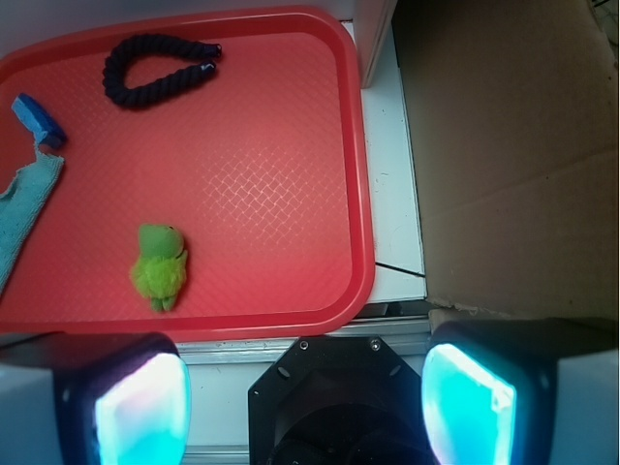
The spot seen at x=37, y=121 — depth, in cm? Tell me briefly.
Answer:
The depth is 27 centimeters.
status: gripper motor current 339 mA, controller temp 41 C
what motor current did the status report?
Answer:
339 mA
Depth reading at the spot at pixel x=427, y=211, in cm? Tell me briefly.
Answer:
About 27 centimeters.
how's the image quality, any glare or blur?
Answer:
It's reasonably sharp, with a soft patch of glare on the tray and bright glowing spots on the gripper fingers.
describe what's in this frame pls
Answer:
A red tray holds a fuzzy green toy, a dark rope-like loop and a light-blue cloth by a blue item, with brown cardboard to the right and gripper fingers at the bottom.
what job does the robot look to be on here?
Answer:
It looks like a tabletop pick-up task, with the open gripper held above a few loose items, though nothing is grasped yet.
